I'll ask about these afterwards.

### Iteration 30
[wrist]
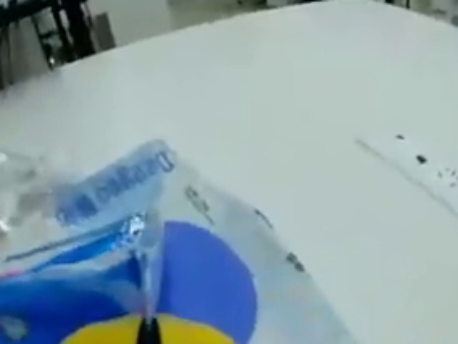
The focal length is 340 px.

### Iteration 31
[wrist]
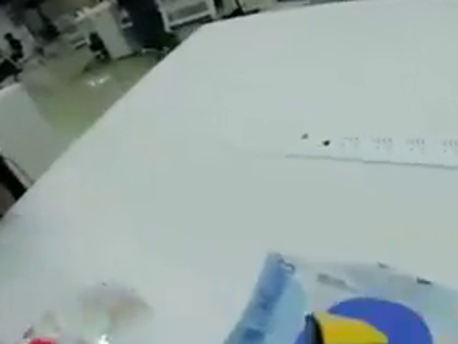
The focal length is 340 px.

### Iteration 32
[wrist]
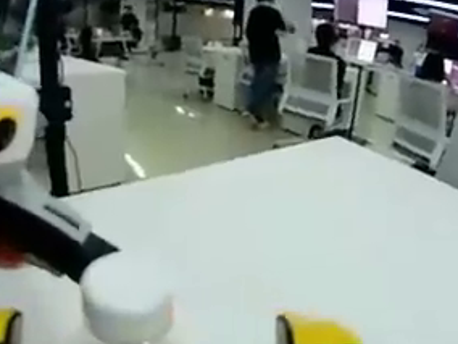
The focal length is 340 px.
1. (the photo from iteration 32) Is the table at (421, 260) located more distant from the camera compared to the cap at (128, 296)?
yep
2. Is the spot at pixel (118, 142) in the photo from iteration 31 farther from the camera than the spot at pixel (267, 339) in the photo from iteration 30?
yep
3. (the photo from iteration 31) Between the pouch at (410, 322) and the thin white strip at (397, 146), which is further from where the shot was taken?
thin white strip
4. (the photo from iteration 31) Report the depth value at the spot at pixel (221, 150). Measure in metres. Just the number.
0.464
